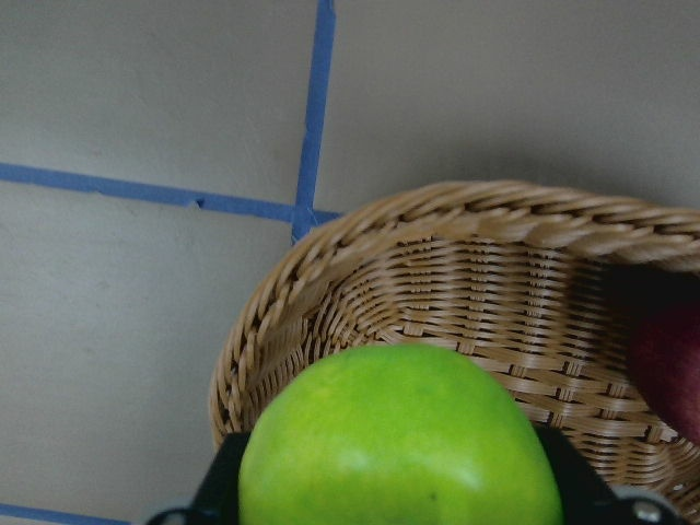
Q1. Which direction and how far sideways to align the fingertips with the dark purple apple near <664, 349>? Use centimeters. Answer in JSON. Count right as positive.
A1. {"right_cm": 14.2}

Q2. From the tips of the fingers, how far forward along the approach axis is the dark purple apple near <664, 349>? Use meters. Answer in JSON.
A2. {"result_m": 0.092}

